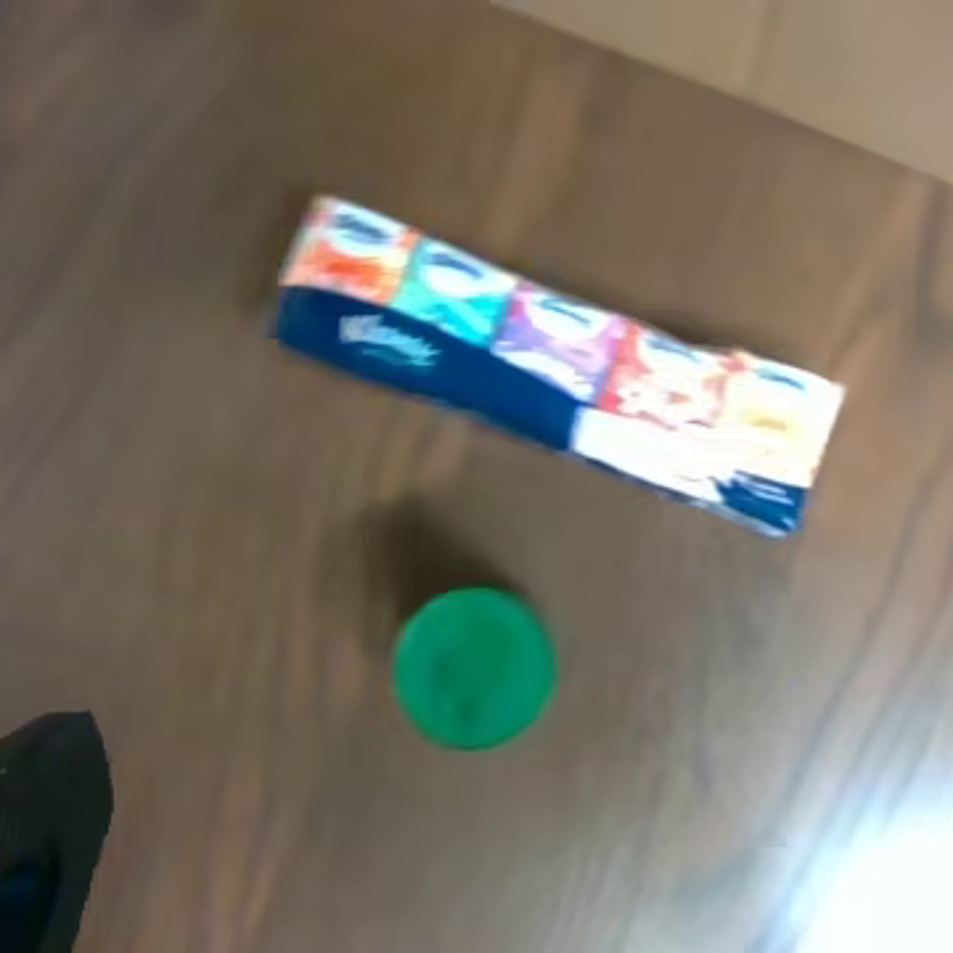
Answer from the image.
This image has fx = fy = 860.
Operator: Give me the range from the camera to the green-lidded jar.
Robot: About 35.3 cm
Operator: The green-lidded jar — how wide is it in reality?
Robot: About 6.7 cm
